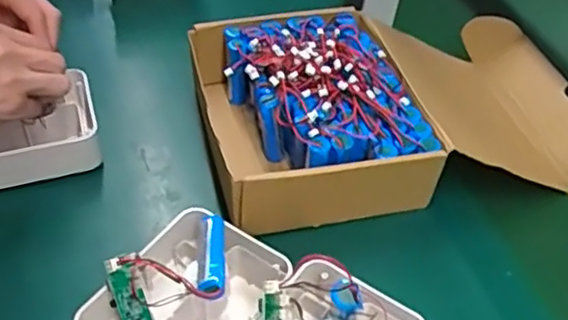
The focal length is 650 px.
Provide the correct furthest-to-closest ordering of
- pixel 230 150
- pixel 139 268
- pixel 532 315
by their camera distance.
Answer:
pixel 230 150
pixel 532 315
pixel 139 268

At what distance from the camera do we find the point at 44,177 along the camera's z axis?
0.550 meters

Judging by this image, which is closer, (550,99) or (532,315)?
(532,315)

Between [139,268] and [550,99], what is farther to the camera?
[550,99]

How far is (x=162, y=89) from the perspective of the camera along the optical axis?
653 mm

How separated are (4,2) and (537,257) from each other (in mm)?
493

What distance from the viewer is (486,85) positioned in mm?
682

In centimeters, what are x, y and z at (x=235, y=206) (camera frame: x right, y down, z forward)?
(-3.7, 3.5, 49.9)

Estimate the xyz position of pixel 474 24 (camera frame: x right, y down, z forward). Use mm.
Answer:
(207, -148, 706)

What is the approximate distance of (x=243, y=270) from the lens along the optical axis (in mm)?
485

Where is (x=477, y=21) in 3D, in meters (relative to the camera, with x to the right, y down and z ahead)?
(0.210, -0.150, 0.706)

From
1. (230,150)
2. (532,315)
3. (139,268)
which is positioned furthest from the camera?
(230,150)

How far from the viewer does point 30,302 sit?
1.651ft

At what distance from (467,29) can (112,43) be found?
0.393 m

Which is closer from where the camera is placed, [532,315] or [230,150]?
[532,315]

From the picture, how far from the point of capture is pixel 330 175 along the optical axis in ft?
1.618

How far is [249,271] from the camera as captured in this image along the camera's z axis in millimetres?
487

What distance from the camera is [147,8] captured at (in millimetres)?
781

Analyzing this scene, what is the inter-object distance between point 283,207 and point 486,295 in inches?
6.80

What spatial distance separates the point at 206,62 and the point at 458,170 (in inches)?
10.13

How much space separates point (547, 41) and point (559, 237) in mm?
690

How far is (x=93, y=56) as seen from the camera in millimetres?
710

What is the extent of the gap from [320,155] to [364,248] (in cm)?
8.8
